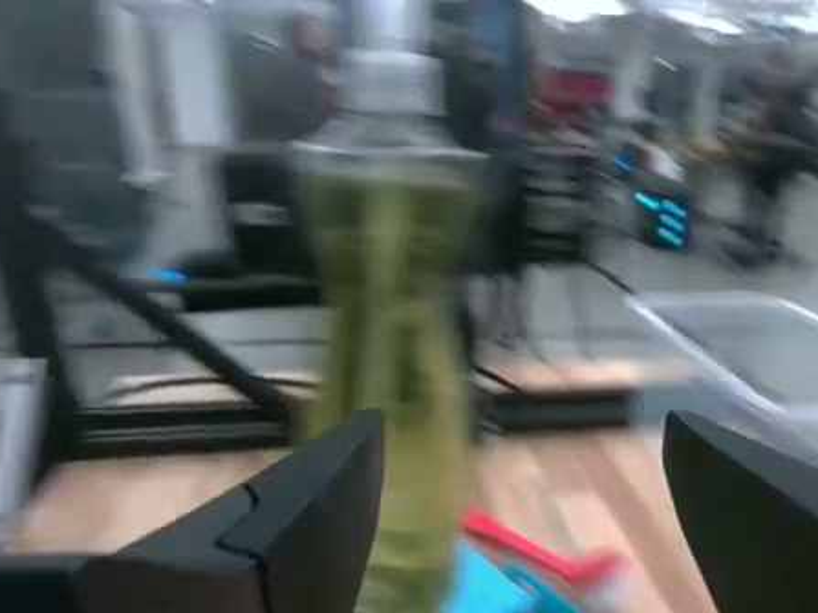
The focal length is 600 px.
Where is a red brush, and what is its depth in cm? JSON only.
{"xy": [591, 573], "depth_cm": 45.3}
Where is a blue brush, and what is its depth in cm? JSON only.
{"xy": [491, 604], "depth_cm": 41.5}
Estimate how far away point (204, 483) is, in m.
0.551
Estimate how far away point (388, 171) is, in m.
0.236
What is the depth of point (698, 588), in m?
0.455
